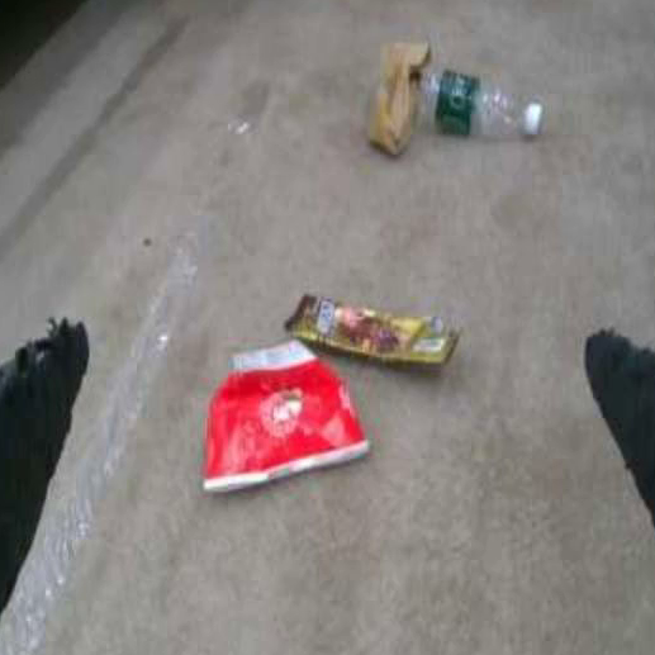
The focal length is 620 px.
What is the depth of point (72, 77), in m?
1.297
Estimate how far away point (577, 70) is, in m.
0.991
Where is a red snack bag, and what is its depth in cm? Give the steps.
Position in the image: (283, 414)
Edges: (206, 430), (348, 393)
Apparent size = sqrt((348 - 206)^2 + (430 - 393)^2) = 147 px
True size ≈ 14.8 cm
Depth = focal length * true size / apparent size = 620 * 14.8 / 147 = 62.4 cm
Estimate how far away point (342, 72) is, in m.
1.115
